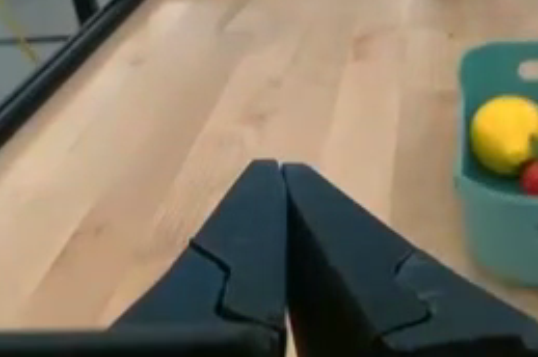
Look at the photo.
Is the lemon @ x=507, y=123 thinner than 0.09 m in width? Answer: Yes.
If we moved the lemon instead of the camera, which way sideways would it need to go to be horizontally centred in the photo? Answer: Left.
